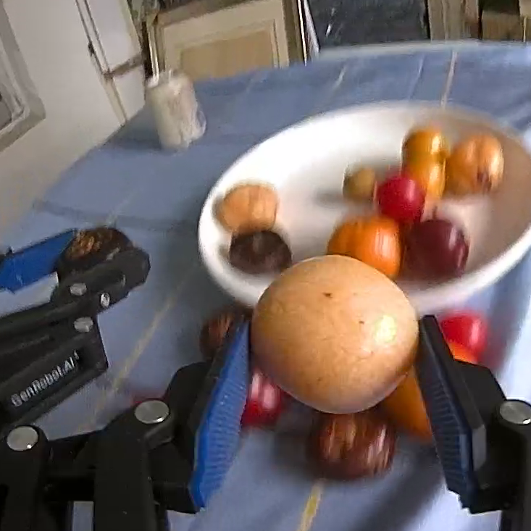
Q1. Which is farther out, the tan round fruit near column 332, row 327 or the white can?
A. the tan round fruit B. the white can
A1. B

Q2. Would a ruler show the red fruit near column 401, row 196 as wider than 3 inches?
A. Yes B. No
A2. B

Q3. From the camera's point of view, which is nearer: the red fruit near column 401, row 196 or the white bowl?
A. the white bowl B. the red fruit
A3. B

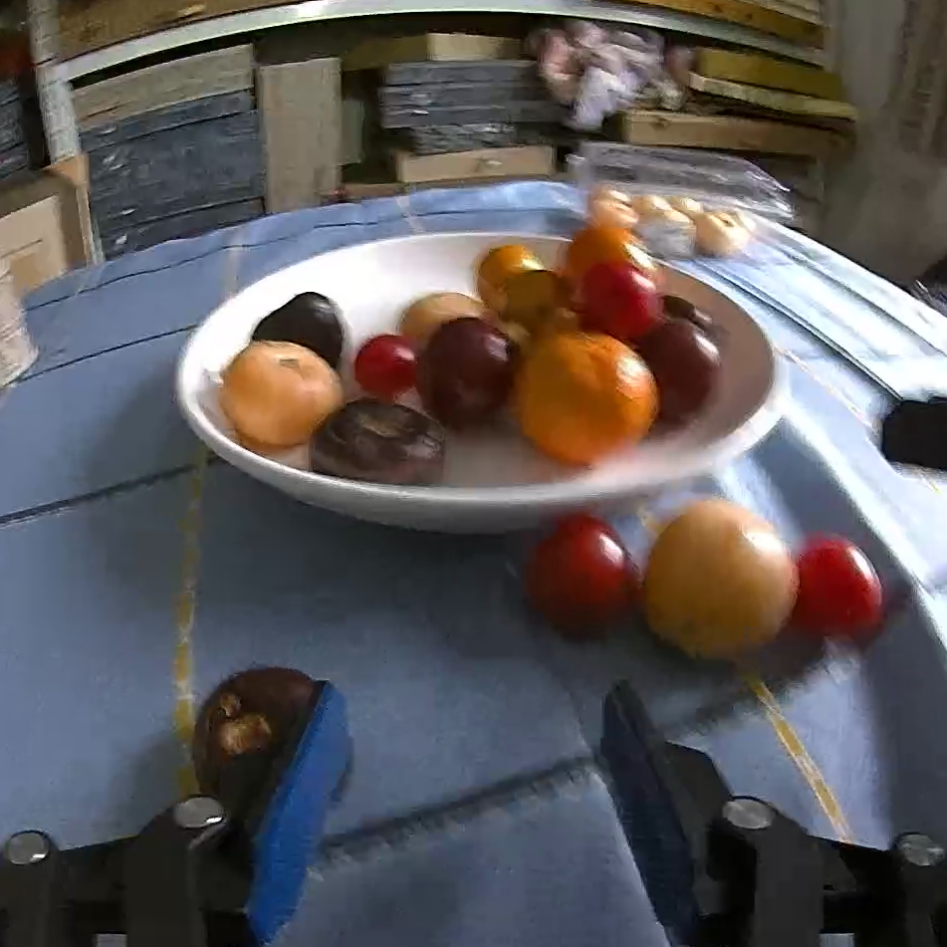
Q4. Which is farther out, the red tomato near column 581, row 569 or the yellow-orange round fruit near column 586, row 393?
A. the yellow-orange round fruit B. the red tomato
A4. A

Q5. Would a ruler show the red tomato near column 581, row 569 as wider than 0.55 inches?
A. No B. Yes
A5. B

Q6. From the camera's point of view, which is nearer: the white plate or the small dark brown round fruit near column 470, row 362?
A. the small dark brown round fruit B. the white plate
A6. A

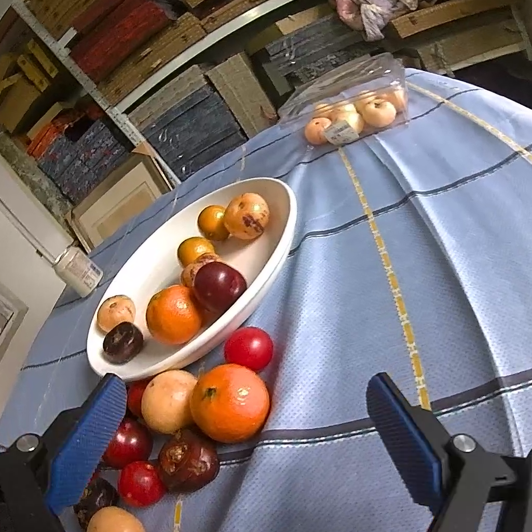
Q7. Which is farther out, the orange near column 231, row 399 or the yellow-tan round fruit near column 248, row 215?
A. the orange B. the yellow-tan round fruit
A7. B

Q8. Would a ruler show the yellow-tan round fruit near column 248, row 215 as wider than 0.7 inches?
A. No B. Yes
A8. B

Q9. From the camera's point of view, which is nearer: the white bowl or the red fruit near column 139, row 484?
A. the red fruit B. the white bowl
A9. A

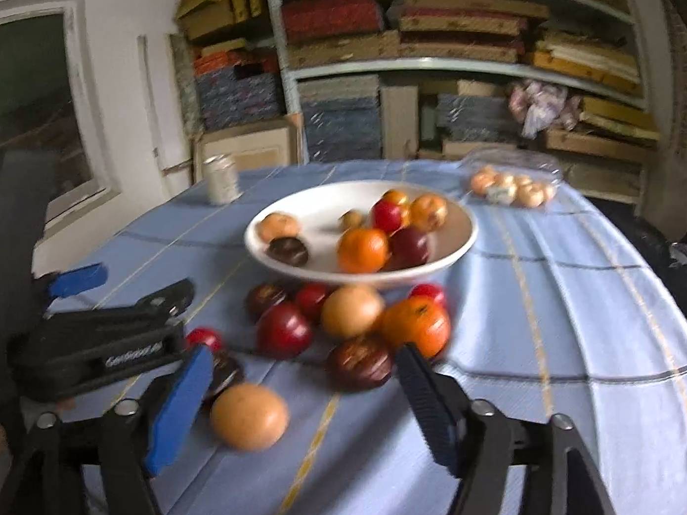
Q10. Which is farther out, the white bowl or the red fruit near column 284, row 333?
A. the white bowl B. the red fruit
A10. A

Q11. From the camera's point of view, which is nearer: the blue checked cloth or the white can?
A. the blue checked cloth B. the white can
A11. A

